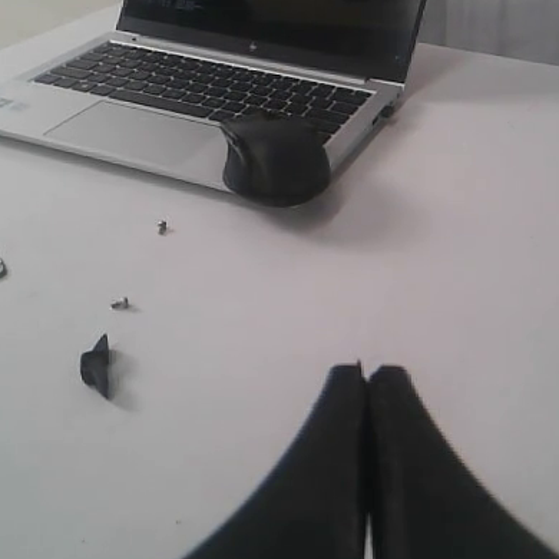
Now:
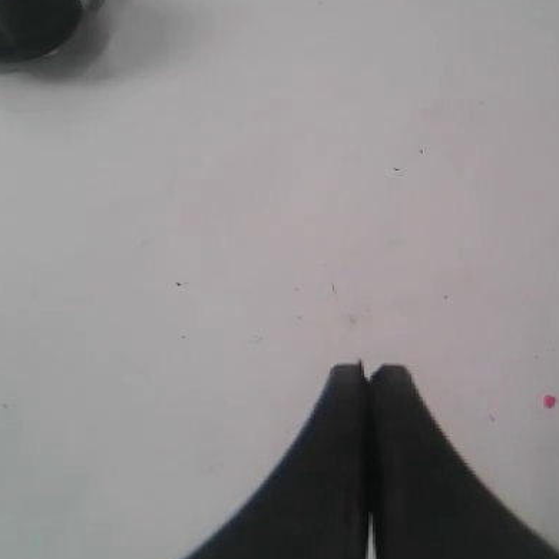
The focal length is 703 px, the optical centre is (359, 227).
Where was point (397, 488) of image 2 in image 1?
on the gripper
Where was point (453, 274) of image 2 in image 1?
out of view
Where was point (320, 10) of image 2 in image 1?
[533, 244]
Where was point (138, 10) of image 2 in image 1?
[370, 190]
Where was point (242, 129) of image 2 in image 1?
[443, 331]
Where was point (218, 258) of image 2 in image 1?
hidden
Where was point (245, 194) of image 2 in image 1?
[434, 395]
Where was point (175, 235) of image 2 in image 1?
hidden
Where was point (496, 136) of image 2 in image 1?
out of view
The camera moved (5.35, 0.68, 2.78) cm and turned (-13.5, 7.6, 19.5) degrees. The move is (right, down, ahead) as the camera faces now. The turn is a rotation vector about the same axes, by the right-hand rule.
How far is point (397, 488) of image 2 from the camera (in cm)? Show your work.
Match in image 1: it moves with the camera, so can't triangulate
Depth ≈ 8.0 cm
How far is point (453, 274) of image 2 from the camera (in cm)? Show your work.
Match in image 1: out of view, so can't triangulate
Depth ≈ 27.3 cm
